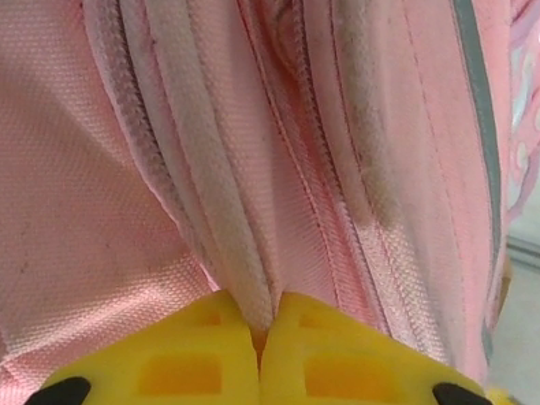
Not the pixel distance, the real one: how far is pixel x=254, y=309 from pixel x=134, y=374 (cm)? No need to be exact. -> ~2 cm
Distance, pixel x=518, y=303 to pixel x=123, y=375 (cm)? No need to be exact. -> Approximately 92 cm.
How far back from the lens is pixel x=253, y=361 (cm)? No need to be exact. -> Around 7 cm.
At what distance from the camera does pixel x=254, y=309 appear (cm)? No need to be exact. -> I'd say 8 cm.
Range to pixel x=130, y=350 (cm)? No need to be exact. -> About 7 cm.
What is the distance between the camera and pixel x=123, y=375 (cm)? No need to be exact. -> Roughly 7 cm from the viewpoint.
